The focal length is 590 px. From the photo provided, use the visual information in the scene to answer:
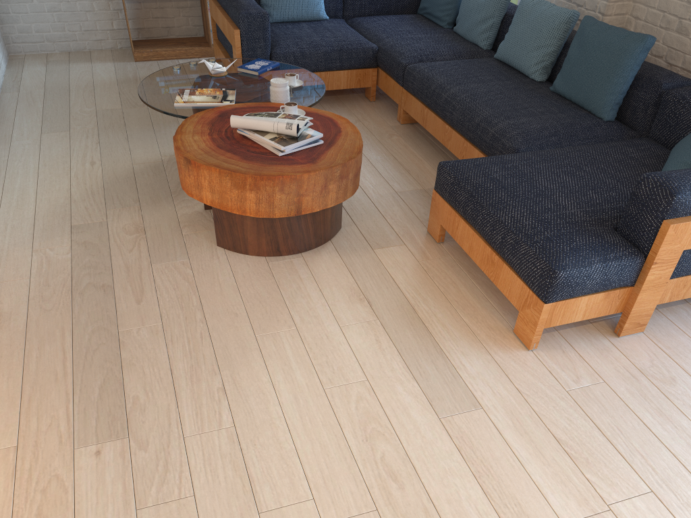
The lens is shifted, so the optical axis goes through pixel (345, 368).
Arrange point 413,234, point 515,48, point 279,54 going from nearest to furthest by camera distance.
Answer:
1. point 413,234
2. point 515,48
3. point 279,54

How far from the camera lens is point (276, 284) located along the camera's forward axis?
8.84ft

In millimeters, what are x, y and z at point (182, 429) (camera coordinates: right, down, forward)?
(-566, 211, 2044)

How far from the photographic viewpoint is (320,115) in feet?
9.95

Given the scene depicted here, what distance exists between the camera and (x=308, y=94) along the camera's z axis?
3357mm

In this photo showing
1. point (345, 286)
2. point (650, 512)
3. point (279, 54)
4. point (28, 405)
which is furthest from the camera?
point (279, 54)

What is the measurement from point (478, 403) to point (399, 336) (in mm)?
461

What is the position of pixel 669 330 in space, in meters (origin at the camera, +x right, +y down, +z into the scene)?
(1.40, -0.16, 2.54)

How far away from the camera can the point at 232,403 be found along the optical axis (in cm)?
214

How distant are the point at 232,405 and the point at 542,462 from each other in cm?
110

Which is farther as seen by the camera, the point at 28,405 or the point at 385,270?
the point at 385,270

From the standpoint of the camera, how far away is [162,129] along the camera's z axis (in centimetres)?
397

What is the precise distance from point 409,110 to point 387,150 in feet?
1.35

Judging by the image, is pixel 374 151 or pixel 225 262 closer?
pixel 225 262

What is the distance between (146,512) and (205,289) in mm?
1163

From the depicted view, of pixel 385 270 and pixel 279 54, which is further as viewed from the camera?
pixel 279 54

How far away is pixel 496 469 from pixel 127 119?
3573mm

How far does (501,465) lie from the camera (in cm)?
197

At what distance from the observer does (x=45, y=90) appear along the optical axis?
175 inches

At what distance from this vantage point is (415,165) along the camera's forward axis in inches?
145

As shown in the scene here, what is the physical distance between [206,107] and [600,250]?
2168 mm

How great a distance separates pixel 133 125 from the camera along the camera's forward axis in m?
4.00

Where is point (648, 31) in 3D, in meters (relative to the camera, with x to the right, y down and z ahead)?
(1.81, -2.02, 3.52)
